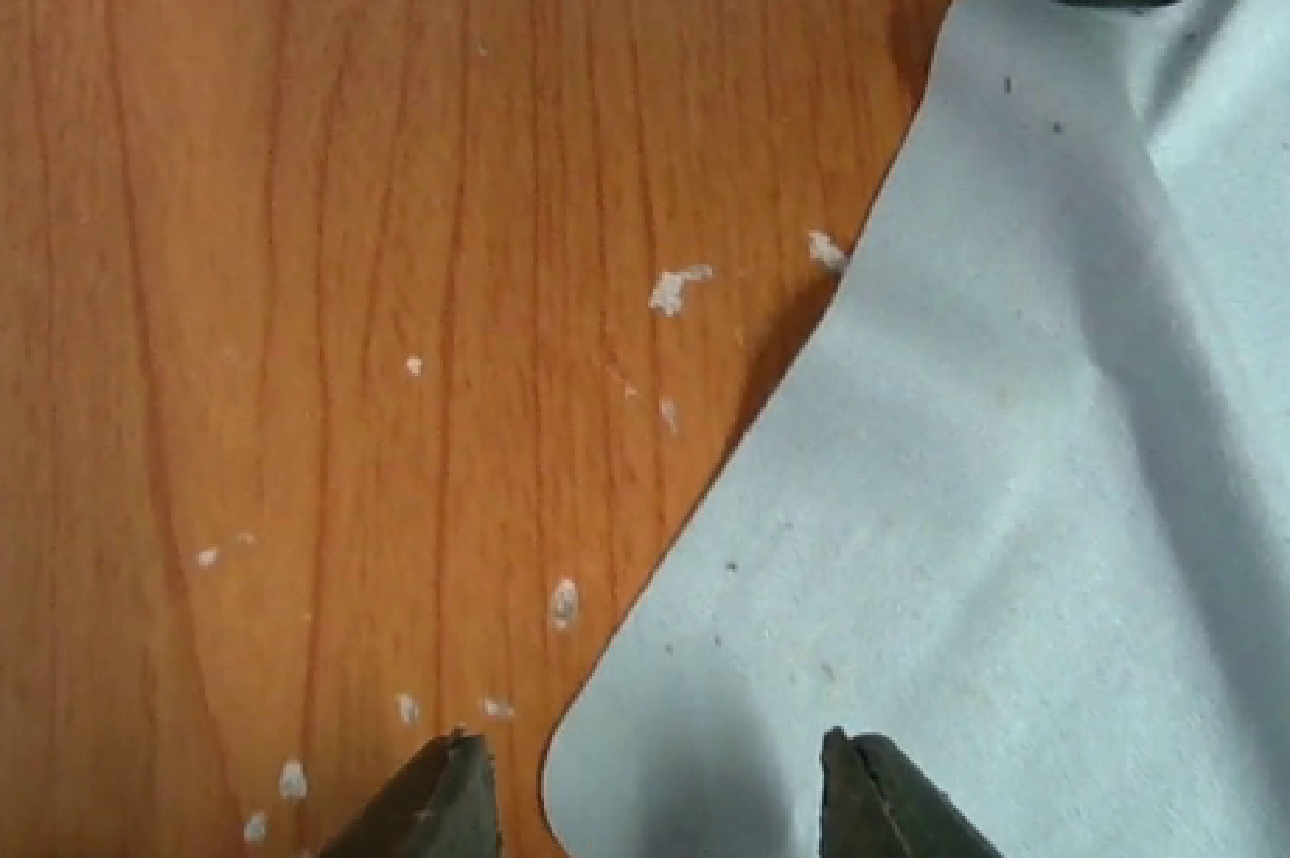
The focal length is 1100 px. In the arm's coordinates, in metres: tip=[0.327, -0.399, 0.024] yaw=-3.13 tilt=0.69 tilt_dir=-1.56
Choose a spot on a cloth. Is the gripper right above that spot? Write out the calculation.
Cloth: pixel (1137, 500)
Going straight down, the gripper lands at: (659, 794)
Error right in the image ≈ 0.049 m
Error up in the image ≈ 0.029 m
Image right, in the arm's axes = (cos(yaw), sin(yaw)) = (cos(-3.13), sin(-3.13)) = (-1.000, -0.012)
Image up, in the arm's axes = (-sin(yaw), cos(yaw)) = (0.012, -1.000)
Move = error right × image right + error up × image up = 0.049 × (-1.000, -0.012) + 0.029 × (0.012, -1.000) = (-0.049, -0.030) m
Target = tip + move = (0.327, -0.399) + (-0.049, -0.030) = (0.278, -0.429) m
Length of the move = √((-0.049)² + (-0.030)²) = 0.057 m
Lined up (within 0.02 m)? 0.057 ≥ 0.02, so no
